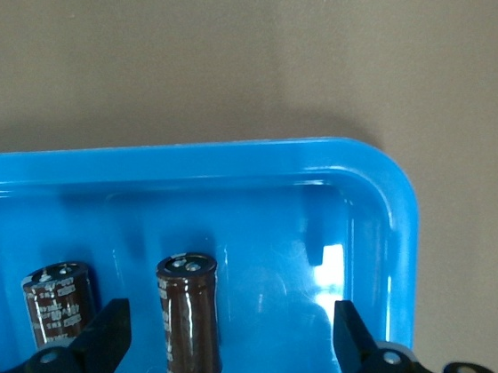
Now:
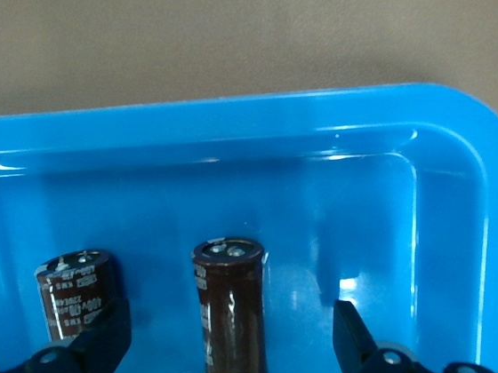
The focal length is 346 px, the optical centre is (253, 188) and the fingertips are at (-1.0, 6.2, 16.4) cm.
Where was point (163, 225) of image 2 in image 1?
[133, 241]
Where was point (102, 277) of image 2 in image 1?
[80, 287]
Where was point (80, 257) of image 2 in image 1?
[61, 269]
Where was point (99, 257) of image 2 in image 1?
[77, 269]
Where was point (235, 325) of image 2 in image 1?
[191, 328]
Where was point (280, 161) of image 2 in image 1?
[234, 189]
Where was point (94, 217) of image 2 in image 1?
[73, 233]
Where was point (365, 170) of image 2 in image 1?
[306, 197]
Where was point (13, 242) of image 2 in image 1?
[1, 255]
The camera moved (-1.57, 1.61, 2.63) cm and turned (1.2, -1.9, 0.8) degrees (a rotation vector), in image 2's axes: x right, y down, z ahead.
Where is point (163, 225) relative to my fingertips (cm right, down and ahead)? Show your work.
Same point in image 1: (133, 241)
Lens distortion: small
Without the rotation = (133, 241) rotated by (-1.2, 1.9, -0.8) degrees = (146, 249)
Disparity in y = 249 - 225 = 24 px
Pixels from centre = 249 - 188 = 61 px
Depth = (focal length × move down - pixels from centre × move ahead) / disparity = (346 × 1.61 - 61 × 2.63) / 24 = (557.06 - 160.43) / 24 = 396.63 / 24 = 16.5 cm
Right of the camera = (x - centre x) × depth / focal length = (163 - 253) × 16.5 / 346 = -4.3 cm
Down from the camera = (y - centre y) × depth / focal length = (225 - 188) × 16.5 / 346 = 1.8 cm
Offset = (right, down, depth) - fingertips = (-4.3, 1.8, 16.5) - (-1.0, 6.2, 16.4) = (-3.3, -4.4, 0.1) cm
Would closing now pinch that exact spot? no
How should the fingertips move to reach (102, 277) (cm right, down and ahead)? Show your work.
Same point in image 1: (80, 287)
Lens distortion: small
Without the rotation = (80, 287) rotated by (-1.2, 1.9, -0.8) degrees = (95, 296)
Disparity in y = 296 - 277 = 19 px
Pixels from centre = 296 - 188 = 108 px
Depth = (focal length × move down - pixels from centre × move ahead) / disparity = (346 × 1.61 - 108 × 2.63) / 19 = (557.06 - 284.04) / 19 = 273.02 / 19 = 14.4 cm
Right of the camera = (x - centre x) × depth / focal length = (102 - 253) × 14.4 / 346 = -6.3 cm
Down from the camera = (y - centre y) × depth / focal length = (277 - 188) × 14.4 / 346 = 3.7 cm
Offset = (right, down, depth) - fingertips = (-6.3, 3.7, 14.4) - (-1.0, 6.2, 16.4) = (-5.3, -2.5, -2.0) cm
Would closing now pinch that exact spot? no
